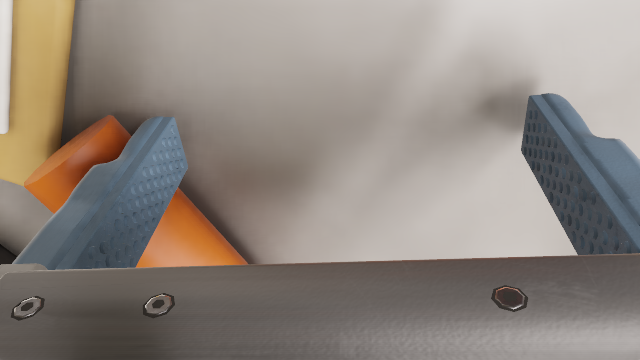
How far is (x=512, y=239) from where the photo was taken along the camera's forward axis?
198mm

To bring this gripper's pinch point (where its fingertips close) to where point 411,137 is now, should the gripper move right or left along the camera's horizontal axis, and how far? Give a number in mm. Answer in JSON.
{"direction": "right", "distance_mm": 23}

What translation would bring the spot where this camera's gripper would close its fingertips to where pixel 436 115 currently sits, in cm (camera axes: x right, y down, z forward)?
(3.1, -0.7, 0.8)

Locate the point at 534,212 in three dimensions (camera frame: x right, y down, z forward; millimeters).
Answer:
(82, 12, 190)

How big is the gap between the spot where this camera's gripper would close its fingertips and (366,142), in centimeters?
1.7

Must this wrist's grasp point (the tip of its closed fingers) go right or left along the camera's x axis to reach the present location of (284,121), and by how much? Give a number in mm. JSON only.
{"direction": "left", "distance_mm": 21}

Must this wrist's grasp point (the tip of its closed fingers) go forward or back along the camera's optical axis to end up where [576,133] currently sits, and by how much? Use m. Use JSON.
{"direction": "back", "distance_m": 0.034}

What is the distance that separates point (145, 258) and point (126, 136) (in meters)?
0.04

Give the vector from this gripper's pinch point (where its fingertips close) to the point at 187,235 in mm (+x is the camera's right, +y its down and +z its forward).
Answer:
(-55, 35, 11)

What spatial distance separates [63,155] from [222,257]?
0.209 ft

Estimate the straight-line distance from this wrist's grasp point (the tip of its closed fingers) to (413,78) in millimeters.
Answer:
28

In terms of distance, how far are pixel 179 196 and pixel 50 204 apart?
0.04 m

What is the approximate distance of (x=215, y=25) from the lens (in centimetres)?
15.8

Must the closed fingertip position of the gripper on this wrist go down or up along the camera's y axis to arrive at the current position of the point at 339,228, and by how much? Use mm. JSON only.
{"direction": "down", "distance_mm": 35}

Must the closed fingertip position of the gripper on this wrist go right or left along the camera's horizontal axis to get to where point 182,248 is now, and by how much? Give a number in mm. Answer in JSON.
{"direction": "left", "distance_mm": 56}

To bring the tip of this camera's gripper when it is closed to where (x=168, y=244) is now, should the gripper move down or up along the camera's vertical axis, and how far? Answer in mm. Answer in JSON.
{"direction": "down", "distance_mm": 37}

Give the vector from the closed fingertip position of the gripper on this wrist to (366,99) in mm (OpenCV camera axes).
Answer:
(7, -12, 6)

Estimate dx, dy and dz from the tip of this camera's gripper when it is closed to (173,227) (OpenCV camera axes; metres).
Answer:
(-0.059, 0.031, 0.007)

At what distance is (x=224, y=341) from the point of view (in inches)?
2.66

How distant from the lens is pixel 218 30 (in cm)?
15.9
